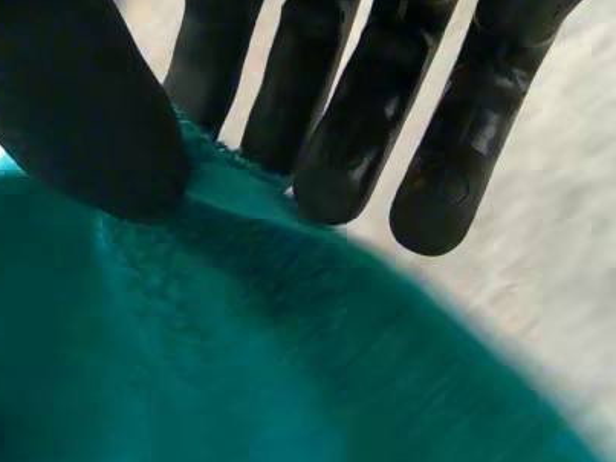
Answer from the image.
Work out how far the spot at pixel (560, 42) is from the camera's viewpoint. [mm] 636
distance from camera to the spot at pixel (387, 207)? [mm] 691
Need depth of the spot at pixel (511, 201) from the camera. [mm] 630
Along the viewing direction, how far away is the spot at pixel (538, 364)? [mm] 592
depth from camera for the spot at pixel (552, 92)
[mm] 631
How far apart, point to point, are the spot at pixel (552, 92) and the spot at pixel (486, 262)? [mm] 182
distance from camera to the spot at pixel (474, 309)? [mm] 627
What depth would a depth sensor at the camera report for the spot at pixel (486, 262)? [mm] 630
